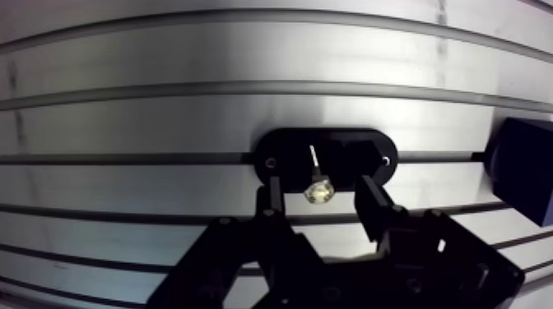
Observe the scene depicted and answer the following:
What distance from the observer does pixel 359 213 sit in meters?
0.17

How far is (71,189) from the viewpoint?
22.7 centimetres

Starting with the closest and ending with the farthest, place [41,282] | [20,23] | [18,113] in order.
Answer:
[20,23], [18,113], [41,282]

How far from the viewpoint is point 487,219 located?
0.814 feet

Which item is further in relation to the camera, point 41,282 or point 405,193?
point 41,282

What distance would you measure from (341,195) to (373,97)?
7.7 cm

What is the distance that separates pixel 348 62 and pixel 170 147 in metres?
0.14

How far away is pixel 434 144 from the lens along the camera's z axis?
224 mm

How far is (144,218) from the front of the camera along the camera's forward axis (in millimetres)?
241

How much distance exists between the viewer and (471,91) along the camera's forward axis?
0.21 meters

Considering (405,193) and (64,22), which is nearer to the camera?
(64,22)

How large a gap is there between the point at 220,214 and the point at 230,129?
0.215 ft

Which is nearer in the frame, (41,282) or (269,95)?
(269,95)

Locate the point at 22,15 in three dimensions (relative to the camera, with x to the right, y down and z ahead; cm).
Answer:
(-19.8, -11.7, 18.2)

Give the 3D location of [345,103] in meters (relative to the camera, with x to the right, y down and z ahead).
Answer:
(0.056, -0.038, 0.214)

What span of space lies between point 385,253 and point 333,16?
16.3 cm

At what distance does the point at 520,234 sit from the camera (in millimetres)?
257

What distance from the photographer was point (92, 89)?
209 millimetres

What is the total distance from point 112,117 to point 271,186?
133 mm

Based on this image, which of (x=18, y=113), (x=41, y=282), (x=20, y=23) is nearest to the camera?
(x=20, y=23)

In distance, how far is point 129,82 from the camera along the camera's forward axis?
0.20m

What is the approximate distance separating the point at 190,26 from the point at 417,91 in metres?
0.17

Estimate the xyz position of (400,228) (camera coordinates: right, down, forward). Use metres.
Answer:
(0.054, 0.028, 0.115)
